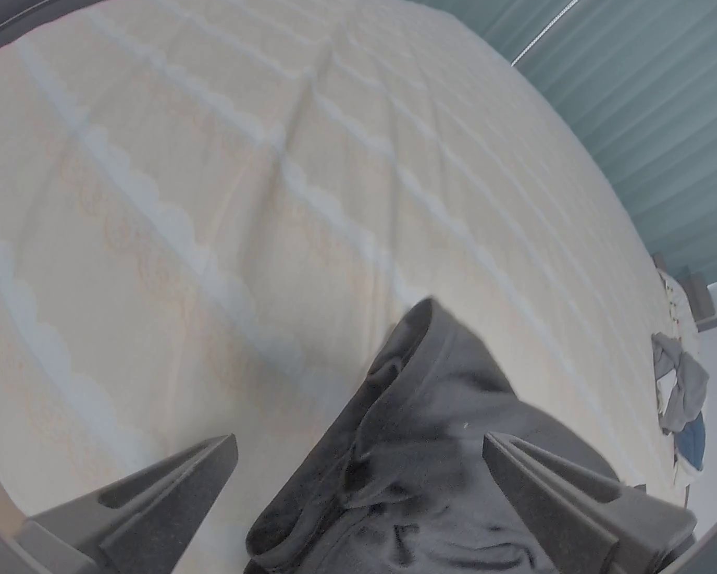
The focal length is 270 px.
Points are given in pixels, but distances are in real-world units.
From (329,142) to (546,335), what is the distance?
234mm

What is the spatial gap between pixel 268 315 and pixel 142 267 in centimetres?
5.9

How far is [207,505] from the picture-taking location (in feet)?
0.204

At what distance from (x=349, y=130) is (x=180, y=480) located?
0.710 feet

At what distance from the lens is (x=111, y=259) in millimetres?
90

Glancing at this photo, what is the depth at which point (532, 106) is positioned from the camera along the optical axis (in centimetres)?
56.8

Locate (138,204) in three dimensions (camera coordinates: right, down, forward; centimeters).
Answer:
(-10.2, -4.1, 10.3)

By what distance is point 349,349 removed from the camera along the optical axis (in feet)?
0.408

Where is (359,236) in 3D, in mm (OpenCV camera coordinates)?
(1, -28, 152)

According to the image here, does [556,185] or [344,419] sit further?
[556,185]

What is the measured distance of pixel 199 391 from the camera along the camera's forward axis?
90 mm

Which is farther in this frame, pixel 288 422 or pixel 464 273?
pixel 464 273

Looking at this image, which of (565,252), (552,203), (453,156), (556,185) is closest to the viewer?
(453,156)

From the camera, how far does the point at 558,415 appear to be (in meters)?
0.184

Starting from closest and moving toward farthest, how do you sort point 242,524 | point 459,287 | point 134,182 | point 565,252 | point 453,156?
point 242,524
point 134,182
point 459,287
point 453,156
point 565,252

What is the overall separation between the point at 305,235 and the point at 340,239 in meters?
0.019

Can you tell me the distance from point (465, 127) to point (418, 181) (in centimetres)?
15.0

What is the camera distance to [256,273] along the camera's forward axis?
11.7 cm

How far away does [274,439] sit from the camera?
0.095 meters

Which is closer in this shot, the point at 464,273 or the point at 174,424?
the point at 174,424

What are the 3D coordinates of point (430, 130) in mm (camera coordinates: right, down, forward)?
(68, -150, 237)

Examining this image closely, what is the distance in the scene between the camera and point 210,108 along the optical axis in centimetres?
14.0

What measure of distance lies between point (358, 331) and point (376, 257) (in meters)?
0.046
